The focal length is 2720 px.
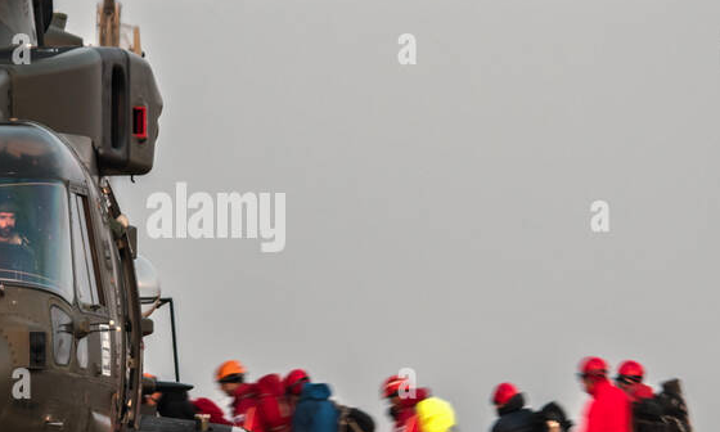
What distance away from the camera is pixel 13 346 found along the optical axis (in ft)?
69.8

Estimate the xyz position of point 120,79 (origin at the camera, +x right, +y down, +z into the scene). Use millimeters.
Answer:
(-2279, -1304, 25874)

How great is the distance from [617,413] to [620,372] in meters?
0.60

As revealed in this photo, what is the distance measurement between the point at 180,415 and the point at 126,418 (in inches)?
149

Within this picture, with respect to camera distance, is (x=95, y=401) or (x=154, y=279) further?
(x=154, y=279)

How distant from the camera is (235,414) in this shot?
27.3 m

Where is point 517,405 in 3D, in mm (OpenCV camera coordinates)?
(1419, 1711, 24655)

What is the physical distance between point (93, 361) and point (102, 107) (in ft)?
11.9

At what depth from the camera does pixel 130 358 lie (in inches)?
967

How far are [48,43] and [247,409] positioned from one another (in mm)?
4229

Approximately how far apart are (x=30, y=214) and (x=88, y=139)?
2.96 metres

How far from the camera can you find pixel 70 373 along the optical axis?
868 inches

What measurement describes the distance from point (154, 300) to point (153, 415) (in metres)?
1.19

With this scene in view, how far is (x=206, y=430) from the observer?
83.6 feet

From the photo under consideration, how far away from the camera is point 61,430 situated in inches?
862

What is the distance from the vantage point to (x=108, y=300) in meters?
23.5

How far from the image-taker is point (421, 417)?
25123 mm

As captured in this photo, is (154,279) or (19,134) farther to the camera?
(154,279)

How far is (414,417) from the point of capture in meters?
25.2

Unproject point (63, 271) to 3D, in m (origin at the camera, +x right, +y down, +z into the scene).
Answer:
(-2.44, 0.46, 22.32)
